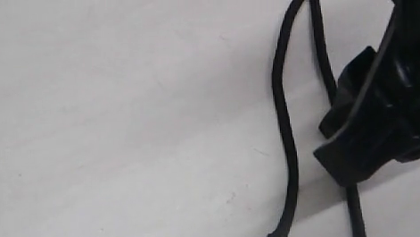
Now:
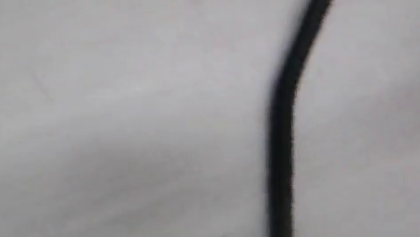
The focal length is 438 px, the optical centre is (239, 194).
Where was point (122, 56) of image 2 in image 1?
[202, 65]
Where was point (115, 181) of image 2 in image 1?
[202, 123]
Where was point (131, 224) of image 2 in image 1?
[211, 144]
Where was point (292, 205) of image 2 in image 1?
[294, 130]
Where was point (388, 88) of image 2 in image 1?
[340, 68]
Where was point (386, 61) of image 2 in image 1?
[337, 55]
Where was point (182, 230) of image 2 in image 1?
[236, 145]
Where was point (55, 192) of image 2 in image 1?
[174, 130]
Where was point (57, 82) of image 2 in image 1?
[173, 80]
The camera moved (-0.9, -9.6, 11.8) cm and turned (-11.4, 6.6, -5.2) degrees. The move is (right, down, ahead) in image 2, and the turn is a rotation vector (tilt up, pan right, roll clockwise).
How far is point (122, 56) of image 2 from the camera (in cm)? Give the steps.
In image 1: (202, 65)
Lens distortion: small
Without the rotation = (202, 65) rotated by (11.4, -6.6, 5.2) degrees = (162, -46)
Shift in y = -46 - 56 = -102 px
Pixels from centre = -46 - 194 = -240 px
Depth = (focal length × move down - pixels from centre × move ahead) / shift = (438 × (-9.6) - (-240) × 11.8) / (-102) = (-4204.8 - (-2832)) / (-102) = -1372.8 / (-102) = 13.5 cm
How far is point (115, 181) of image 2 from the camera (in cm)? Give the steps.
In image 1: (202, 123)
Lens distortion: small
Without the rotation = (202, 123) rotated by (11.4, -6.6, 5.2) degrees = (158, 22)
Shift in y = 22 - 181 = -159 px
Pixels from centre = 22 - 194 = -172 px
Depth = (focal length × move down - pixels from centre × move ahead) / shift = (438 × (-9.6) - (-172) × 11.8) / (-159) = (-4204.8 - (-2029.6)) / (-159) = -2175.2 / (-159) = 13.7 cm
